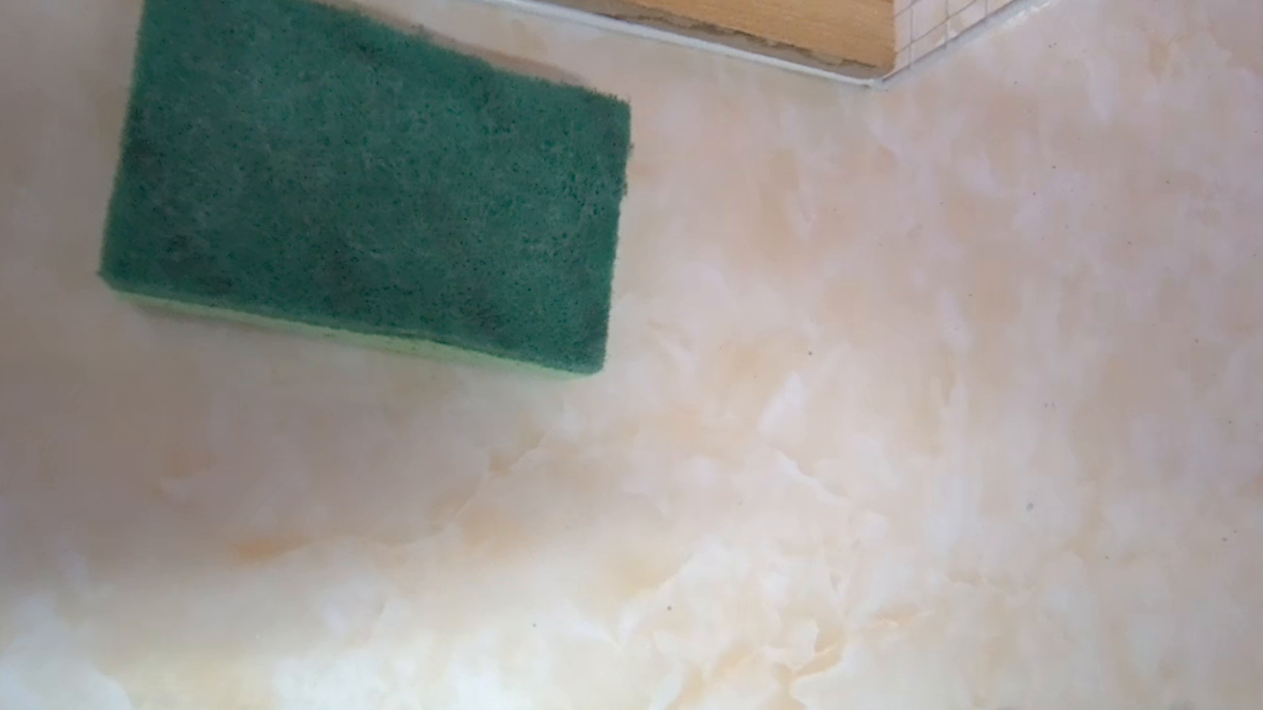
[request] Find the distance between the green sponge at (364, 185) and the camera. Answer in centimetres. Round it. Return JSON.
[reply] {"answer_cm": 15}
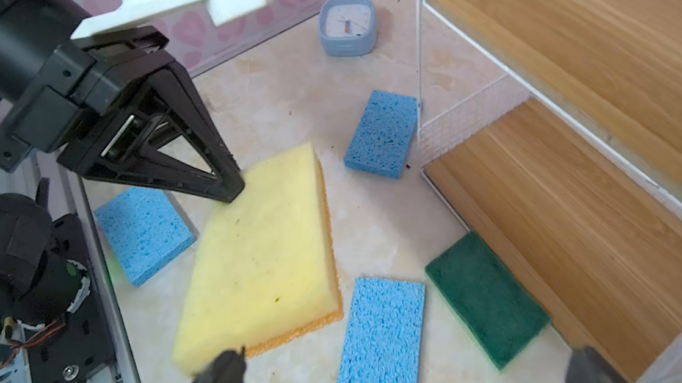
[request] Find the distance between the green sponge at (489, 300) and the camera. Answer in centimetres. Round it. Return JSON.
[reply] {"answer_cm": 41}
